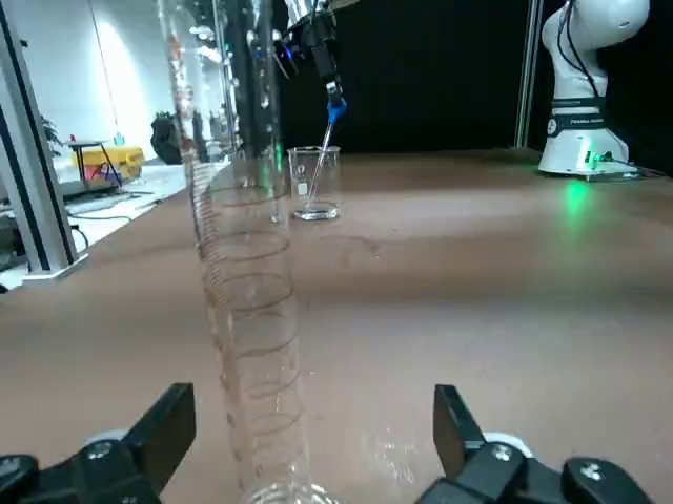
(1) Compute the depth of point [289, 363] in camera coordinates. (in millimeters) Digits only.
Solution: 156
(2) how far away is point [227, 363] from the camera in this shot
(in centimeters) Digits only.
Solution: 15.0
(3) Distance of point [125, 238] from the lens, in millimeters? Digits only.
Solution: 673
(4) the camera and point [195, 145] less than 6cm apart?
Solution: Nope
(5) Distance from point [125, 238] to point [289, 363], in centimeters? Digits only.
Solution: 61.9
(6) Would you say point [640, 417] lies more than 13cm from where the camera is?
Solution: Yep
